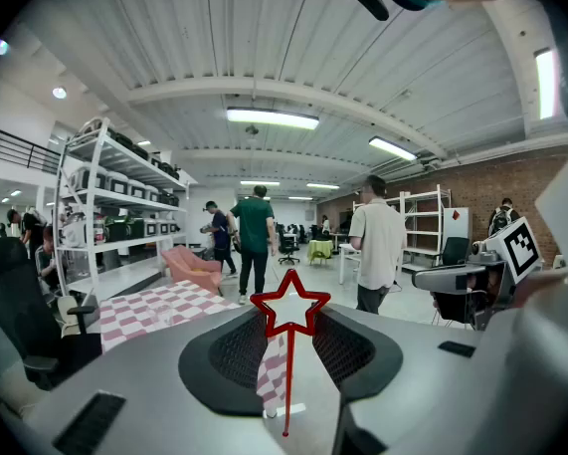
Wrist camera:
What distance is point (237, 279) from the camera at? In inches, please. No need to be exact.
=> About 122 in.
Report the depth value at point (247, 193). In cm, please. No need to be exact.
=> About 578 cm.
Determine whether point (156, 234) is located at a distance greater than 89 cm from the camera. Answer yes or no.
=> Yes.
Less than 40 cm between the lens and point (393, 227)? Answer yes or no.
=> No.
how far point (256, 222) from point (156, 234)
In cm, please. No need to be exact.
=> About 144 cm.
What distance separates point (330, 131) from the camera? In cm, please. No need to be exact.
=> About 242 cm.
